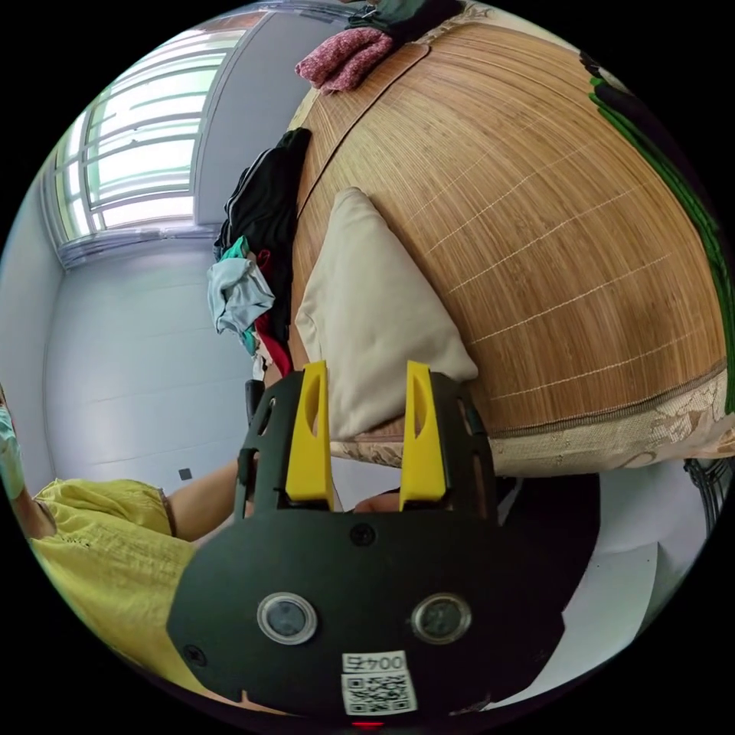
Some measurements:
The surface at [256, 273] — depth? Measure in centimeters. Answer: That's 75.2 cm.
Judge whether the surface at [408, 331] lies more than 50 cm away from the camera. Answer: no
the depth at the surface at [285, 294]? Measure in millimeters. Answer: 837 mm or so.
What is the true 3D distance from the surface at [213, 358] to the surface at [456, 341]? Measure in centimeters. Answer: My estimate is 256.8 cm.
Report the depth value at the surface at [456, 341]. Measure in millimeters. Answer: Around 252 mm.
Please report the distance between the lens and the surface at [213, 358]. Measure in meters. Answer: Maybe 2.034 m.
